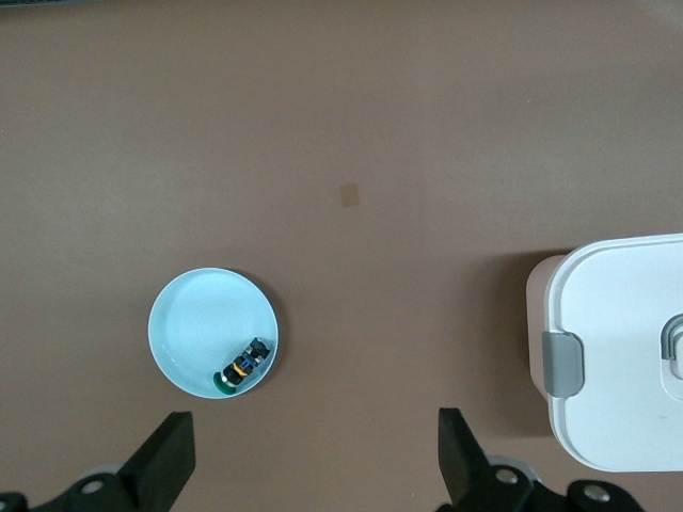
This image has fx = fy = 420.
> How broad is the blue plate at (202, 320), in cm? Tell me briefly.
For the blue plate at (202, 320), the width is 18 cm.
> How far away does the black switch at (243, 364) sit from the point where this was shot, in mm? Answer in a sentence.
The black switch at (243, 364) is at a depth of 551 mm.
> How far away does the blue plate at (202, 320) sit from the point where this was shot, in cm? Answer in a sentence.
The distance from the camera to the blue plate at (202, 320) is 59 cm.
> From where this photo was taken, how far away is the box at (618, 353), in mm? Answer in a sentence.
Seen from the camera, the box at (618, 353) lies at a depth of 402 mm.
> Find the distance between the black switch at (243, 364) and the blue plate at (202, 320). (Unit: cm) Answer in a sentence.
The real-world distance between the black switch at (243, 364) and the blue plate at (202, 320) is approximately 9 cm.
